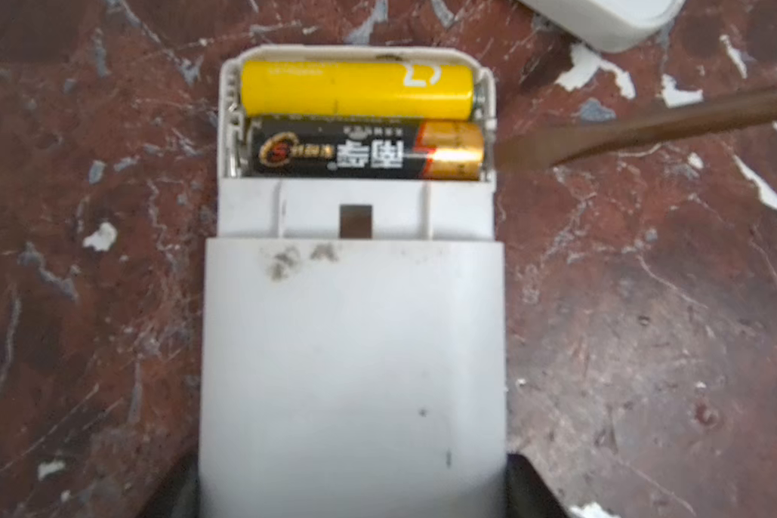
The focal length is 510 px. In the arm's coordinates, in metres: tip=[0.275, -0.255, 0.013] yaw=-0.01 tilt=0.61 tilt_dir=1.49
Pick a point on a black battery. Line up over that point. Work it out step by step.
Black battery: pixel (365, 151)
Going straight down, the gripper lands at: (353, 492)
Offset right in the picture ~ 0.001 m
Offset up in the picture ~ 0.057 m
Picture right, in the arm's axes = (cos(yaw), sin(yaw)) = (cos(-0.01), sin(-0.01)) = (1.000, -0.010)
Picture up, in the arm's axes = (-sin(yaw), cos(yaw)) = (0.010, 1.000)
Move = offset right * picture right + offset up * picture up = 0.001 * (1.000, -0.010) + 0.057 * (0.010, 1.000) = (0.002, 0.057) m
Target = tip + move = (0.275, -0.255) + (0.002, 0.057) = (0.277, -0.198) m
Length of the move = sqrt(0.002**2 + 0.057**2) = 0.057 m
Lined up before the move (within 0.02 m)? 0.057 >= 0.02, so no
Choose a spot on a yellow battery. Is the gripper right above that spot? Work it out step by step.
Yellow battery: pixel (359, 91)
Going straight down, the gripper lands at: (353, 492)
Offset right in the picture ~ 0.001 m
Offset up in the picture ~ 0.068 m
Picture right, in the arm's axes = (cos(yaw), sin(yaw)) = (cos(-0.01), sin(-0.01)) = (1.000, -0.010)
Picture up, in the arm's axes = (-sin(yaw), cos(yaw)) = (0.010, 1.000)
Move = offset right * picture right + offset up * picture up = 0.001 * (1.000, -0.010) + 0.068 * (0.010, 1.000) = (0.002, 0.068) m
Target = tip + move = (0.275, -0.255) + (0.002, 0.068) = (0.277, -0.187) m
Length of the move = sqrt(0.002**2 + 0.068**2) = 0.068 m
Lined up (within 0.02 m)? 0.068 >= 0.02, so no
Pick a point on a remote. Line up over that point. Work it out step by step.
Remote: pixel (350, 375)
Going straight down, the gripper lands at: (353, 492)
Offset right in the picture ~ -0.001 m
Offset up in the picture ~ 0.021 m
Picture right, in the arm's axes = (cos(yaw), sin(yaw)) = (cos(-0.01), sin(-0.01)) = (1.000, -0.010)
Picture up, in the arm's axes = (-sin(yaw), cos(yaw)) = (0.010, 1.000)
Move = offset right * picture right + offset up * picture up = -0.001 * (1.000, -0.010) + 0.021 * (0.010, 1.000) = (-0.001, 0.021) m
Target = tip + move = (0.275, -0.255) + (-0.001, 0.021) = (0.274, -0.234) m
Length of the move = sqrt((-0.001)**2 + 0.021**2) = 0.021 m
Lined up before the move (within 0.02 m)? 0.021 >= 0.02, so no
